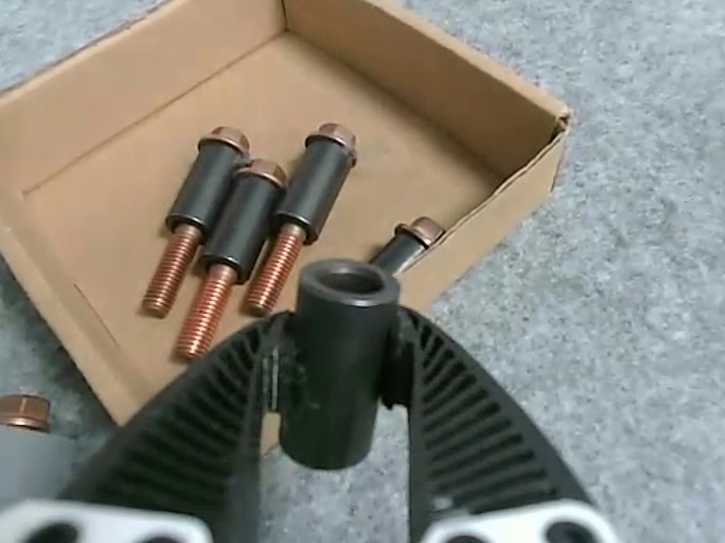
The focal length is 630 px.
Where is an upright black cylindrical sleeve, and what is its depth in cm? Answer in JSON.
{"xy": [338, 374], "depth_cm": 11.6}
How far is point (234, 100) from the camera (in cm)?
26.5
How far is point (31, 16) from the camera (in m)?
0.326
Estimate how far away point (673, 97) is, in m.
0.243
